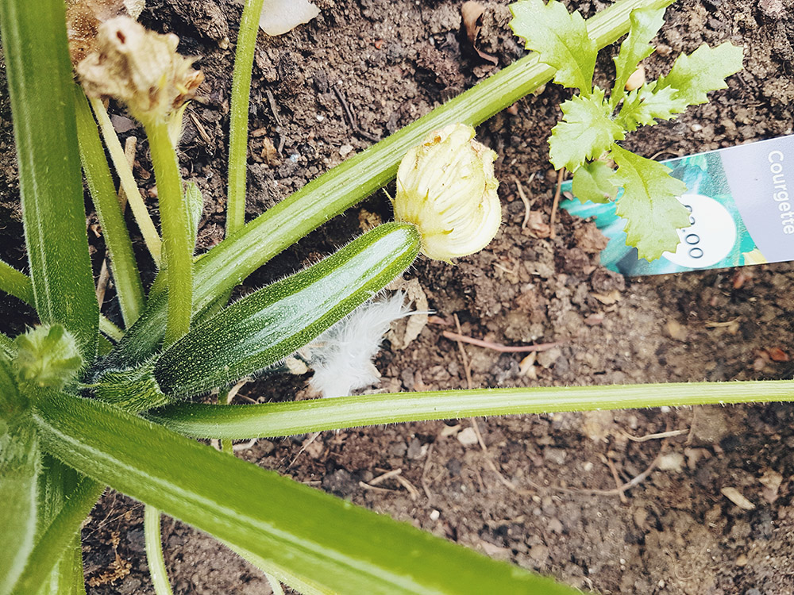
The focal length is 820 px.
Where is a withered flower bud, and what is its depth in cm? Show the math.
Position in the image: (449, 193)
Opposite edges: (445, 127), (456, 257)
Size in pixels = sqrt((456 - 445)^2 + (257 - 127)^2) = 130 px
Actual size: about 5.1 cm
Distance from the camera = focal length * actual size / size in pixels = 820 * 5.1 / 130 = 32.2 cm
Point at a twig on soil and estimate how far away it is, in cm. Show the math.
Position in the image: (497, 345)
Opposite edges: (441, 334), (560, 343)
Size in pixels = sqrt((560 - 441)^2 + (343 - 334)^2) = 119 px
Actual size: about 5.9 cm
Distance from the camera = focal length * actual size / size in pixels = 820 * 5.9 / 119 = 40.7 cm
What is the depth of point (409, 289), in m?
0.40
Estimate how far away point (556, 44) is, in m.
0.32
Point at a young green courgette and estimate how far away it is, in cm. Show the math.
Position in the image: (285, 313)
Opposite edges: (159, 385), (418, 235)
Size in pixels = sqrt((418 - 159)^2 + (385 - 235)^2) = 299 px
Actual size: about 11.0 cm
Distance from the camera = focal length * actual size / size in pixels = 820 * 11.0 / 299 = 30.2 cm
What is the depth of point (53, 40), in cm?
27.0
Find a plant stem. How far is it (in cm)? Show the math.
Position in the image: (109, 213)
Opposite edges: (76, 85), (136, 318)
Size in pixels = sqrt((136 - 76)^2 + (318 - 85)^2) = 241 px
Actual size: about 9.6 cm
Distance from the camera = focal length * actual size / size in pixels = 820 * 9.6 / 241 = 32.7 cm
